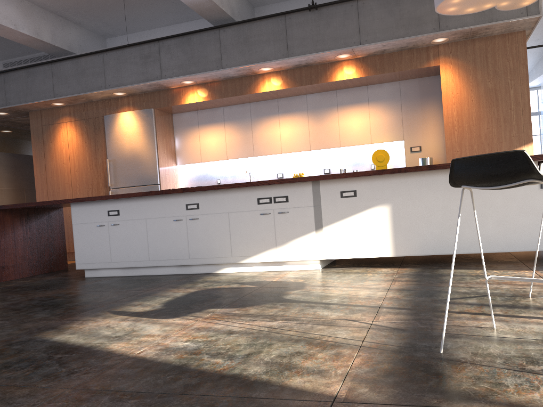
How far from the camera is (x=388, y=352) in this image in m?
2.04

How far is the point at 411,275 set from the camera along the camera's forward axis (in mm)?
4041

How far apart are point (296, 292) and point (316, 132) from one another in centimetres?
427

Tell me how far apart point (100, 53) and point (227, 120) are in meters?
2.20

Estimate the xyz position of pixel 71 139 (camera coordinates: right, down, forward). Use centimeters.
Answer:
(-347, -111, 840)

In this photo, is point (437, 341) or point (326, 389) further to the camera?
point (437, 341)

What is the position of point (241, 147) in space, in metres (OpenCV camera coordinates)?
(-0.51, -0.94, 7.94)

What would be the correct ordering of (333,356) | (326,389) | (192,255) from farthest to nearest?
1. (192,255)
2. (333,356)
3. (326,389)

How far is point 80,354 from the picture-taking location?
2.45 m

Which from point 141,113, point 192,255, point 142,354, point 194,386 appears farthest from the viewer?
point 141,113

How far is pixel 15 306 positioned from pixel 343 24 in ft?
16.5

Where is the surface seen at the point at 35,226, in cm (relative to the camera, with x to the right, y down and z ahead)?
(-324, 32, 663)

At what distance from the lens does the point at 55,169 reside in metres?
8.53

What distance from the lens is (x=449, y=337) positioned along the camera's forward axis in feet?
7.18

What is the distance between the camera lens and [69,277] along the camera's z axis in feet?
19.5

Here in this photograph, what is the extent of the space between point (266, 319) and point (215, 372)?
880 mm

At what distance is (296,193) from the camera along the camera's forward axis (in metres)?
4.87

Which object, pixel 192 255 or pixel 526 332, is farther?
pixel 192 255

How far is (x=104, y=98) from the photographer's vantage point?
26.6 feet

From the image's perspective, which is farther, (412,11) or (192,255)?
(412,11)

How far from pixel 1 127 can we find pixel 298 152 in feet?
20.3

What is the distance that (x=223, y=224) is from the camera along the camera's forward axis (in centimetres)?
515

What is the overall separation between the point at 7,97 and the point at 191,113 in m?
3.08
